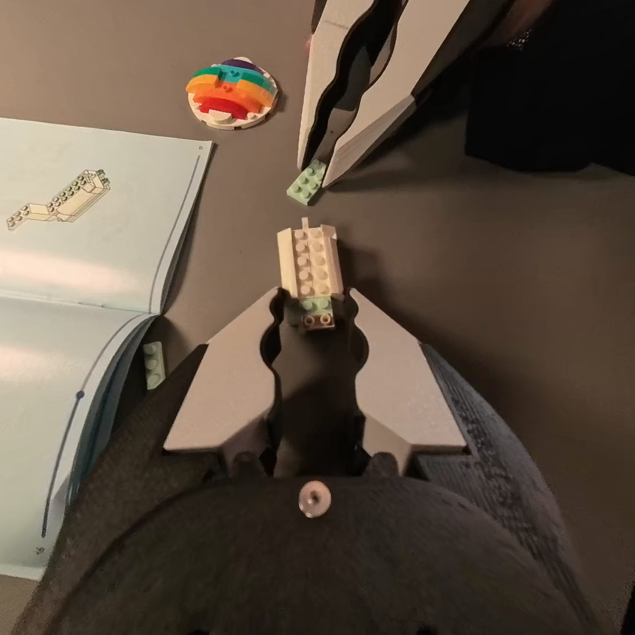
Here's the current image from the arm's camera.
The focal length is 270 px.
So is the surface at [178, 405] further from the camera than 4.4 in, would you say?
no
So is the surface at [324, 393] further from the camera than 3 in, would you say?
yes
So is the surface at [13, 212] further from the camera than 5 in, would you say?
yes
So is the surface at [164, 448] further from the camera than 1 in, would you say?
yes
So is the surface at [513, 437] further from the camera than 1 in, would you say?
yes
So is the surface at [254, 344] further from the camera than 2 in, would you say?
yes
